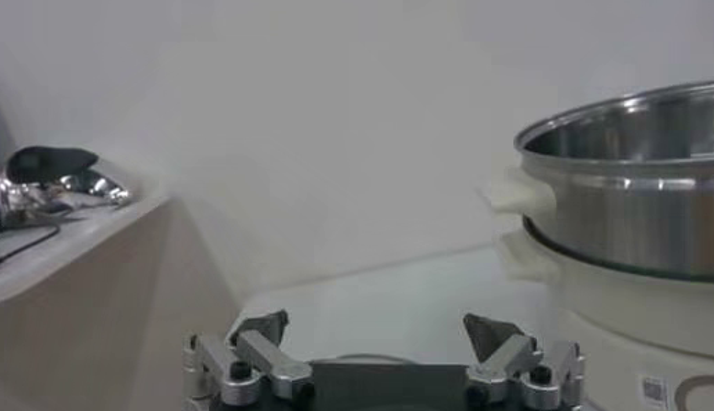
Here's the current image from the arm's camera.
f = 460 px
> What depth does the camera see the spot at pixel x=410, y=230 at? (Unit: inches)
~28.7 inches
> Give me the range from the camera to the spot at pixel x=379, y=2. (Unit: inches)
~25.3 inches
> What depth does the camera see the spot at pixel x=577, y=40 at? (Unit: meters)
~0.638 meters
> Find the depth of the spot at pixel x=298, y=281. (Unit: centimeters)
~76.4 centimeters
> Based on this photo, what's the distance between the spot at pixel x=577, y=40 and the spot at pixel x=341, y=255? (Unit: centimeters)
~47.4 centimeters
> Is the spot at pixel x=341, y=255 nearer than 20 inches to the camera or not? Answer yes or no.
No
